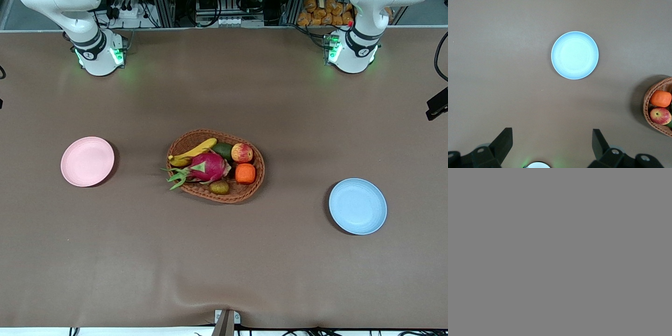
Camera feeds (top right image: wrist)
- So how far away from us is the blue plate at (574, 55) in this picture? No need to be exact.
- Approximately 59 centimetres.
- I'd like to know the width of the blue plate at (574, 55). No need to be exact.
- Approximately 20 centimetres.
